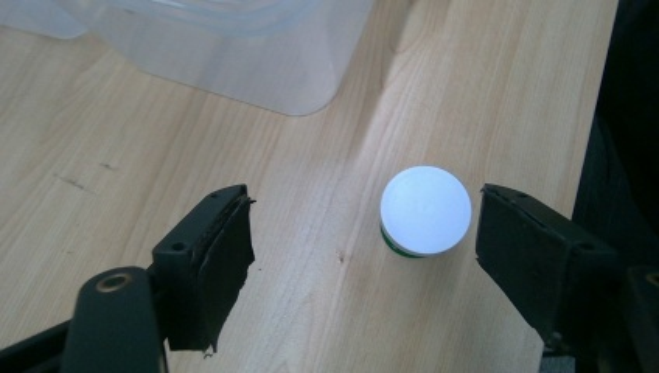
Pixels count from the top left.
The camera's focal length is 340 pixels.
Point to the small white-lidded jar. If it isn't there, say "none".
(x=425, y=210)

